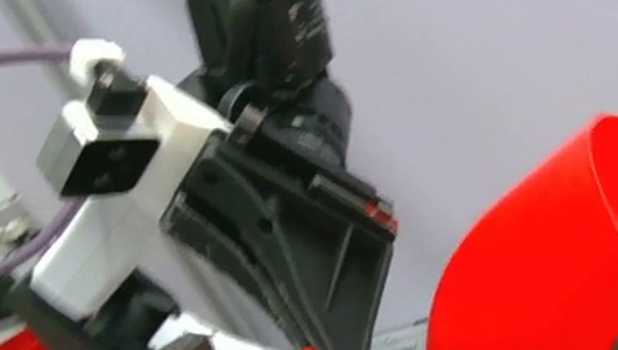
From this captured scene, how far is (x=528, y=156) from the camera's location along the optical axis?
75.0 centimetres

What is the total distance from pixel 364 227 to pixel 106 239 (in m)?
0.247

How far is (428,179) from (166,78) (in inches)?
11.75

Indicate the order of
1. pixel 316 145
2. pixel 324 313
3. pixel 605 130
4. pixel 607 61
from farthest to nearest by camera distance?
pixel 607 61 > pixel 316 145 > pixel 324 313 > pixel 605 130

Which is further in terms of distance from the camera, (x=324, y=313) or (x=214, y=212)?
(x=214, y=212)

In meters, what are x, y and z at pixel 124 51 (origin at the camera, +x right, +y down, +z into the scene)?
(-0.187, -0.124, 0.800)

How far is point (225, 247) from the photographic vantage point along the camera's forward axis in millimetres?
341

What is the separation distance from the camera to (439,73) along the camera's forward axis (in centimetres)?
73.1

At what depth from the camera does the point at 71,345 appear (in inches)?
23.21

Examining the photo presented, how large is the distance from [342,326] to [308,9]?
0.174m

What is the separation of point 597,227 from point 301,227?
186 millimetres

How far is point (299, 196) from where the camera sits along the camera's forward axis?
0.341 meters

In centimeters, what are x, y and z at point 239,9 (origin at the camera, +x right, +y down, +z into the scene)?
(-3.3, -8.3, 38.4)

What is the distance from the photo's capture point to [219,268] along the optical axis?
34.6 centimetres

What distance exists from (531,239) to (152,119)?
0.692 feet

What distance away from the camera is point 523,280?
7.62 inches

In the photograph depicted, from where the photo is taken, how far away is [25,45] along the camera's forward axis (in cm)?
78.1

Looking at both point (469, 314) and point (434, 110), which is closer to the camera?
point (469, 314)

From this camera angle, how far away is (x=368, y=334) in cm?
31.8

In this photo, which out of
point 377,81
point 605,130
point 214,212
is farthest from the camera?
point 377,81

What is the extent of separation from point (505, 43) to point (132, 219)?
1.309 ft

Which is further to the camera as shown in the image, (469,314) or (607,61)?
(607,61)

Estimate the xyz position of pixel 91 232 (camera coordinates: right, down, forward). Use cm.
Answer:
(-15.1, 4.2, 52.7)
